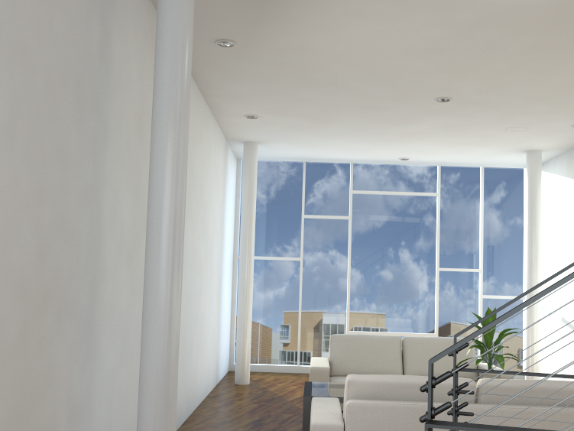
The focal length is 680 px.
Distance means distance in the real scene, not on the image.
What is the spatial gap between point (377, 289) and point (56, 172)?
19.1ft

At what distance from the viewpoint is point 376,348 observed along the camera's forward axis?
586cm

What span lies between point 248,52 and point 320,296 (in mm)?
4052

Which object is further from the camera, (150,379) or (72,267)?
(150,379)

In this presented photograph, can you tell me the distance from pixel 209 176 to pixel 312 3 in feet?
8.10

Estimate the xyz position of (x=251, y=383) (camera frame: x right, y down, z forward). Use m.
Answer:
(-0.35, 1.67, 6.70)

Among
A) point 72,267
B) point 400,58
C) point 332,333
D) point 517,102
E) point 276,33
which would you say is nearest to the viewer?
point 72,267

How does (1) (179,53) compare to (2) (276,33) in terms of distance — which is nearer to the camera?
(1) (179,53)

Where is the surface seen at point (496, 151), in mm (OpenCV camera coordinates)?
(2134, -649, 6882)

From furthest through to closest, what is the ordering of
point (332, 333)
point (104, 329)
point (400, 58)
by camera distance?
point (332, 333) > point (400, 58) > point (104, 329)

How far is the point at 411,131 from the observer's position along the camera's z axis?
20.1ft

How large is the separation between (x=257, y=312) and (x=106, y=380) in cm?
488

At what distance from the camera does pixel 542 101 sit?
5.01 metres

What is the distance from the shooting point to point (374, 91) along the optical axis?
4913 millimetres

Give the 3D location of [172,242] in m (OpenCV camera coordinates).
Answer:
(-0.44, 0.11, 2.63)

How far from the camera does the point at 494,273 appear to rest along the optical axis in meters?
7.68

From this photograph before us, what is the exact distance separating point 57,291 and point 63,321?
5.0 inches

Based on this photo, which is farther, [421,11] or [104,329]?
[421,11]

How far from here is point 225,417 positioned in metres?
4.96

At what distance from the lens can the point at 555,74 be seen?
439cm

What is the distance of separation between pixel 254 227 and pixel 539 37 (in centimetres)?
364

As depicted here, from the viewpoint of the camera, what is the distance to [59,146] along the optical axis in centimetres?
225

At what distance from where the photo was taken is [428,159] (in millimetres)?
7417
